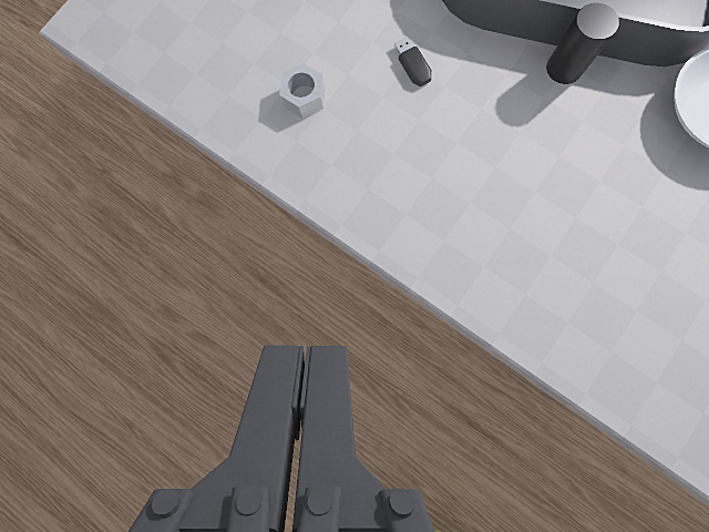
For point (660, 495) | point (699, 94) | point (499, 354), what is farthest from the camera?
point (660, 495)

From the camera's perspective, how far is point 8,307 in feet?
3.758

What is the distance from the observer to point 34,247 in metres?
1.172

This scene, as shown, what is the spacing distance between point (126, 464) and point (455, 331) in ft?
2.973

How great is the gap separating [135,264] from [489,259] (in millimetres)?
1097

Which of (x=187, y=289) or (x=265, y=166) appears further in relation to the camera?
(x=187, y=289)

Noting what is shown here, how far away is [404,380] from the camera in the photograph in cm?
106.5

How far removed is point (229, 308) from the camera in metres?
1.117

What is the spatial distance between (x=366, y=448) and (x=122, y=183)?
3.250 ft

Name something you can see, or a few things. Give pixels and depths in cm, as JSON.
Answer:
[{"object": "plug", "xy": [413, 62], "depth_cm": 32.9}, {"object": "nut", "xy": [301, 80], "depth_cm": 33.2}, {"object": "cylinder", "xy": [582, 42], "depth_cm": 28.7}]

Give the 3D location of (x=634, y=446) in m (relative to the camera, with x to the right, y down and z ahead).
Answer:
(0.190, 0.122, 0.283)

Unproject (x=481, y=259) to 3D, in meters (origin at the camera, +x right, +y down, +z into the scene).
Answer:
(0.094, -0.005, 0.309)

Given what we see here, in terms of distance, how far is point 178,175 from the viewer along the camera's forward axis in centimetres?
118.9

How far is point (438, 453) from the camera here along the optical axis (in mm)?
1032

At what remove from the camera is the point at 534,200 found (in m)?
0.315

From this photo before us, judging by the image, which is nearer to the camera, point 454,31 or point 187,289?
point 454,31

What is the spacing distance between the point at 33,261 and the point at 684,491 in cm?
177.7

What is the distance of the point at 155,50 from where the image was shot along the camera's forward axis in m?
0.352
